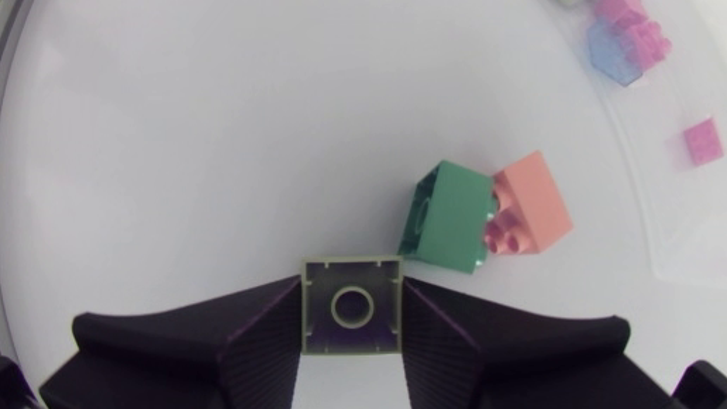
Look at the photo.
**Give the depth of the green brick near (447, 215) relative to the camera. [centimeters]**
9.4 cm

**Compare the depth of the point at (113, 157) and the pale grey-green brick near (350, 306). Which is farther?**
The point at (113, 157)

**For this image, determine the depth of the salmon brick near (530, 203). [centimeters]**
9.7 cm

**What distance is the point at (176, 255) from the camera at? [centimeters]**
11.2 cm

